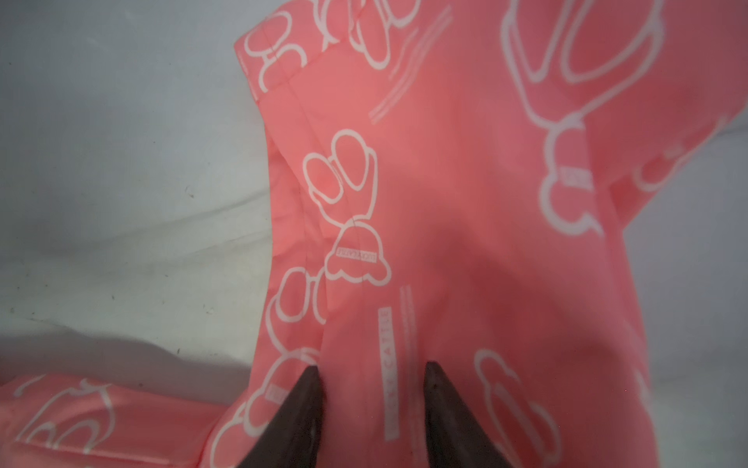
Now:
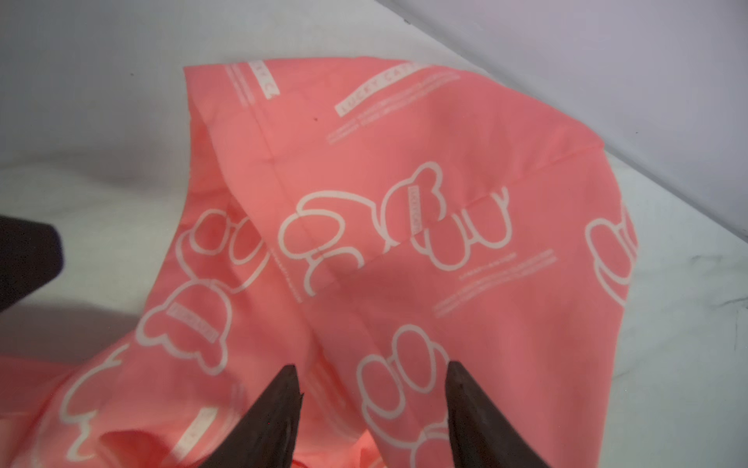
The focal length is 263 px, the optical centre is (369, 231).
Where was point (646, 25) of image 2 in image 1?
out of view
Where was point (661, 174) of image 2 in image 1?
out of view
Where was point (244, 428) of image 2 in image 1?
on the gripper
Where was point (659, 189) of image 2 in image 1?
out of view
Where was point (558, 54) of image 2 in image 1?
out of view
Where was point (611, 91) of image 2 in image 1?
out of view
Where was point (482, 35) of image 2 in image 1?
out of view
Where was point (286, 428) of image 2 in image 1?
on the gripper
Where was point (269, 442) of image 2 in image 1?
on the gripper
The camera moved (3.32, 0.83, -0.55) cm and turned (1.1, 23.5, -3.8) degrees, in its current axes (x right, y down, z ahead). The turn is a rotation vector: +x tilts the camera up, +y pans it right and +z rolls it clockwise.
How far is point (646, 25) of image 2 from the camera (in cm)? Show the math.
Match in image 1: out of view, so can't triangulate
Estimated depth ~ 17.7 cm
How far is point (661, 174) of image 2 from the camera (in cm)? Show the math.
Match in image 1: out of view, so can't triangulate
Estimated depth ~ 26.1 cm
